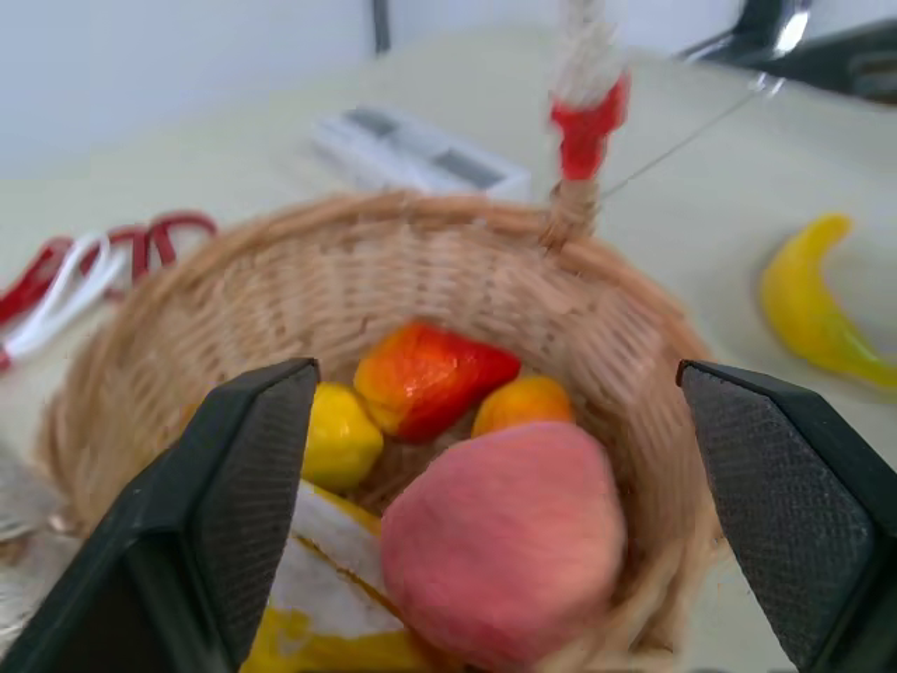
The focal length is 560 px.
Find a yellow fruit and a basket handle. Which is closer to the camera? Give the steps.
Yellow fruit: at (530, 398), depth ≈ 21.5 cm
Basket handle: at (590, 91), depth ≈ 16.4 cm
Depths: 16.4 < 21.5
Answer: basket handle
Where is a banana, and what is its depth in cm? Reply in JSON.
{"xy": [805, 316], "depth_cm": 29.3}
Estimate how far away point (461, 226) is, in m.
0.233
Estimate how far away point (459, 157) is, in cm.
40.7
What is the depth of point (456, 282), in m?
0.259
